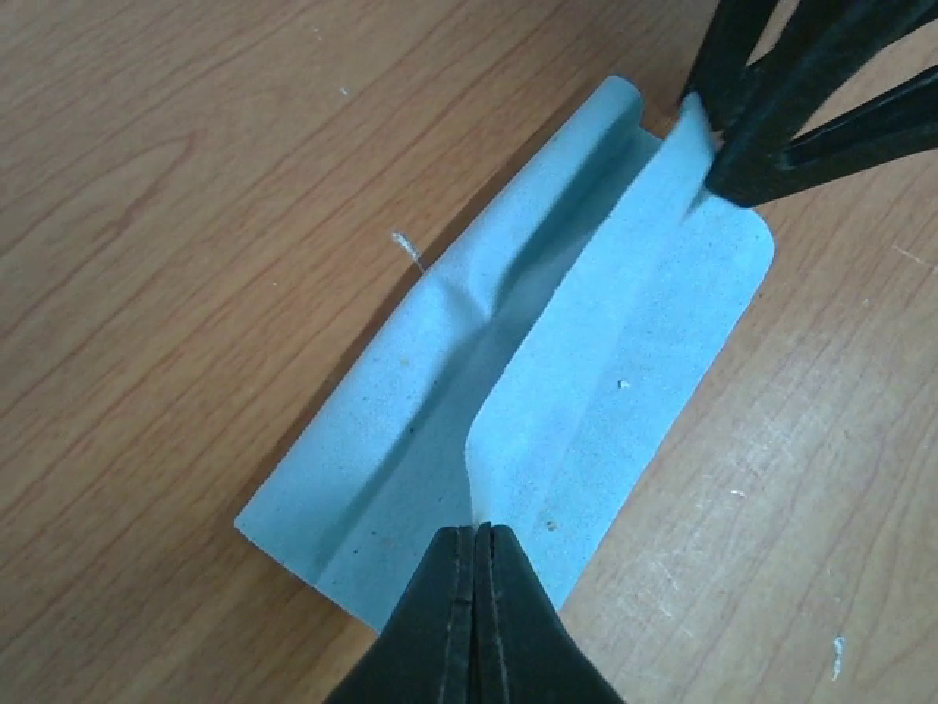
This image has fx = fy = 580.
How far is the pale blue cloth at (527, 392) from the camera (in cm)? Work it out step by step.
True span: about 13.2 cm
Endpoints: (358, 615), (712, 151)
Span in pixels = sqrt((712 - 358)^2 + (615 - 151)^2) = 584 px
Distance from the camera = focal length * true span / span in pixels = 580 * 13.2 / 584 = 13.1 cm
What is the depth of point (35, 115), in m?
0.126
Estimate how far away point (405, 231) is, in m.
0.135
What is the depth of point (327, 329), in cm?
12.8
